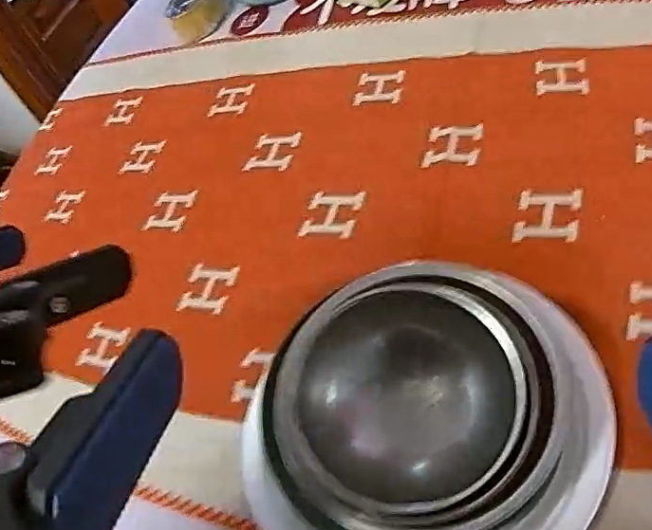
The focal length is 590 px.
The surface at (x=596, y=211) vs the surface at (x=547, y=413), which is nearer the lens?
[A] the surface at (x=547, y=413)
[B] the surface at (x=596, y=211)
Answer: [A]
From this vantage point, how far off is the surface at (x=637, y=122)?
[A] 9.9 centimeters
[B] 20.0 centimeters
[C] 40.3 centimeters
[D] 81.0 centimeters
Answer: [C]
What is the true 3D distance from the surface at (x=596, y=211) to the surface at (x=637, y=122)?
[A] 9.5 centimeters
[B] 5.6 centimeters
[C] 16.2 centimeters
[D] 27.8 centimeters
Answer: [A]
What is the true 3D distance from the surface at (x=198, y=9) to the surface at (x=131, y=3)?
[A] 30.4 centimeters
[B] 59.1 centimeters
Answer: [B]
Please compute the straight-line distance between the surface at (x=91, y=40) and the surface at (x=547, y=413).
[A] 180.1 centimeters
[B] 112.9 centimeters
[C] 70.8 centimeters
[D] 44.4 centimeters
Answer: [A]
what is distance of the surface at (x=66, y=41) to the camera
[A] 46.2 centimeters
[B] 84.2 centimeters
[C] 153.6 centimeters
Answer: [C]
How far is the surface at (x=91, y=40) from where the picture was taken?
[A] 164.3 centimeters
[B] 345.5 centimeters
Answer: [A]
